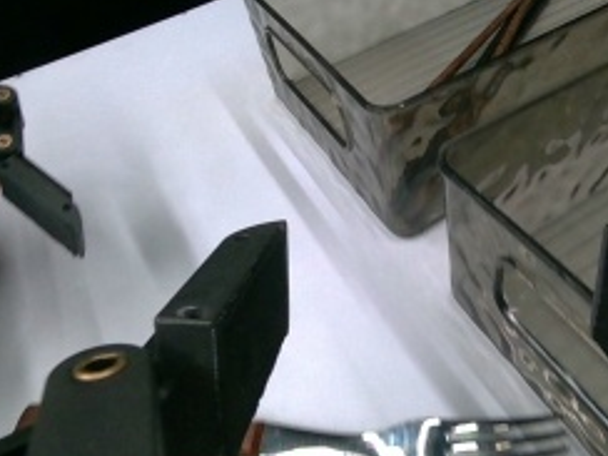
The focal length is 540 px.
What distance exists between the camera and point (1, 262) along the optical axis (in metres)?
0.302

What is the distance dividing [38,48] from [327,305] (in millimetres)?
387

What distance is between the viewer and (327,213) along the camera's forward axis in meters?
0.270

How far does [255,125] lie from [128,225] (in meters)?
0.091

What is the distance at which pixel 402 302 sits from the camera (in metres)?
0.227

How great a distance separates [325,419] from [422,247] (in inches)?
3.40

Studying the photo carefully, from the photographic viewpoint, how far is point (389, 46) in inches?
13.66

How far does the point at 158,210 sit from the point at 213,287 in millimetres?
231

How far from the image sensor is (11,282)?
291mm

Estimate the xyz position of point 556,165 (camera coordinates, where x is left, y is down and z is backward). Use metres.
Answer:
(-0.102, -0.025, -0.206)

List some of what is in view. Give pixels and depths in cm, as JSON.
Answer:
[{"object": "tines", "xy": [459, 447], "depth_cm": 18.0}]

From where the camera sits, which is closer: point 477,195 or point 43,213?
point 477,195

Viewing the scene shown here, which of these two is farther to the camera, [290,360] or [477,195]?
[290,360]

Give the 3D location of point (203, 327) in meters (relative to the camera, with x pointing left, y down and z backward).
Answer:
(0.012, 0.012, -0.070)

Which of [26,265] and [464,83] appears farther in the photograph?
[26,265]

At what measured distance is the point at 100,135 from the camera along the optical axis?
0.356 meters

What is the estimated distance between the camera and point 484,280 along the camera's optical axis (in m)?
0.179

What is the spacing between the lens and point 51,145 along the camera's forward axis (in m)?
0.361
